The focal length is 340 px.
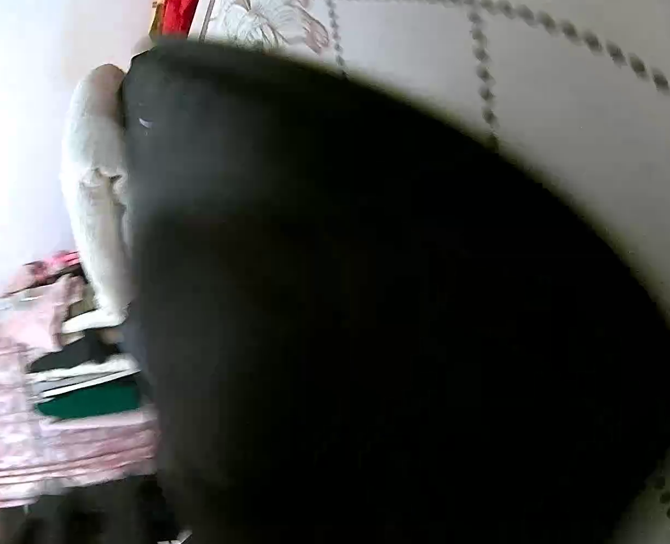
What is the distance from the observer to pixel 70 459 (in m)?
1.367

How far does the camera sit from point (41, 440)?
4.272 feet

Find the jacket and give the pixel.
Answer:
[380, 326]

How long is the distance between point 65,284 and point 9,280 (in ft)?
1.119

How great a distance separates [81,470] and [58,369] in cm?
83.7

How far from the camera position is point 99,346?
1.278m

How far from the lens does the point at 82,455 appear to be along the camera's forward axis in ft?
4.690

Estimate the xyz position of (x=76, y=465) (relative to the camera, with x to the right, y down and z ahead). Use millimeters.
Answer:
(-1595, 1166, 1377)

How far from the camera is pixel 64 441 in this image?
4.569ft

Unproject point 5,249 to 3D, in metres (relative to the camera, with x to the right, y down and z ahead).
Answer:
(-1.459, -0.174, 0.974)

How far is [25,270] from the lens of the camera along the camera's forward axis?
1.120 m

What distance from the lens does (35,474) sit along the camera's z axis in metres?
1.178

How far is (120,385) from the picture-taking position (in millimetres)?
1407

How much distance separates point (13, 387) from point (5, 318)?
572 millimetres
